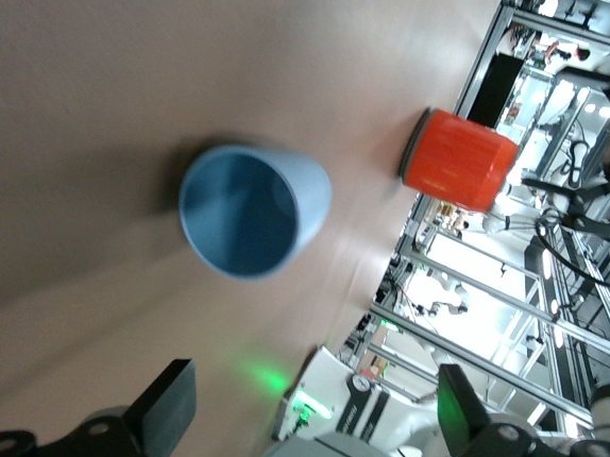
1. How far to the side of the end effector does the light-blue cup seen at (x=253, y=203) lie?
5.6 centimeters left
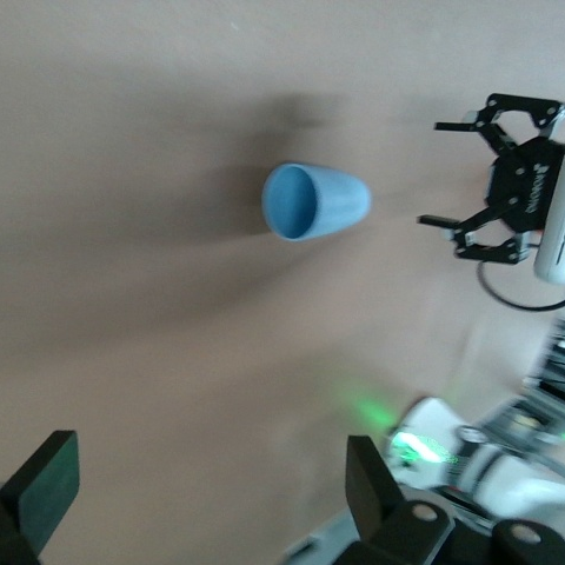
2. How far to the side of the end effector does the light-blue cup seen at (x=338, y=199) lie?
10.8 centimeters right
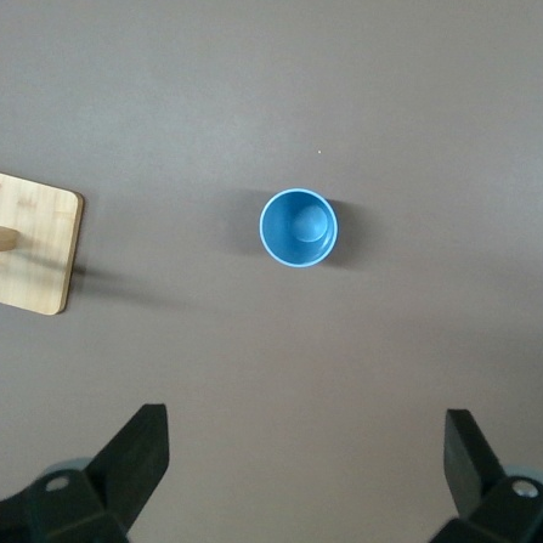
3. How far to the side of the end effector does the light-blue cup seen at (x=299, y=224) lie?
3.6 centimeters left
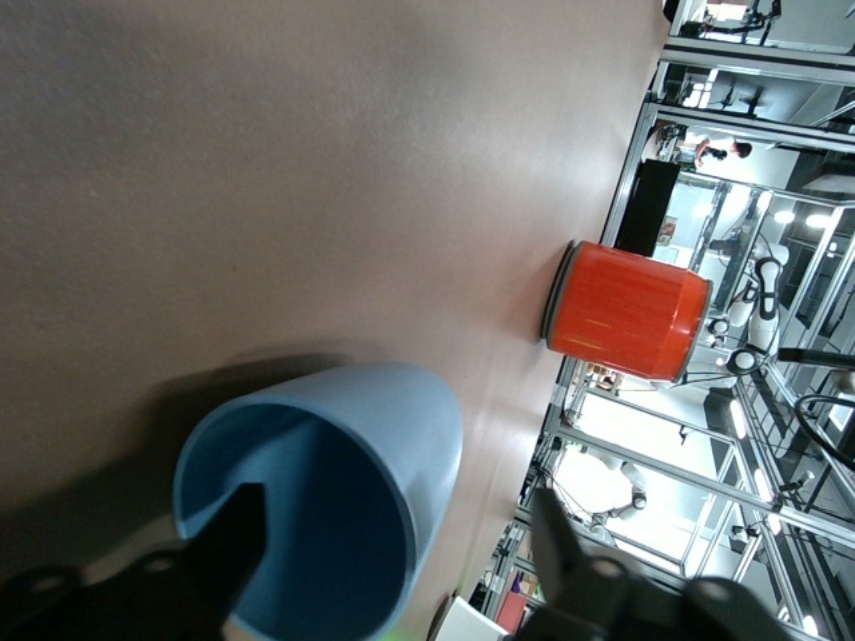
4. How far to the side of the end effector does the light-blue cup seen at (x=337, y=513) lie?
2.5 centimeters left
